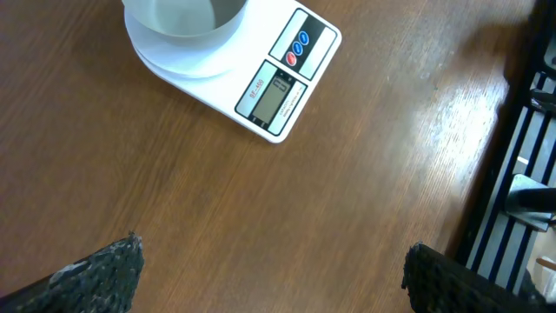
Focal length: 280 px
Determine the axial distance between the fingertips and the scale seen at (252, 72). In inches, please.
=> 9.5 inches
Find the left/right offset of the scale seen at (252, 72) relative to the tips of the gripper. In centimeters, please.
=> Left 2.8 centimeters
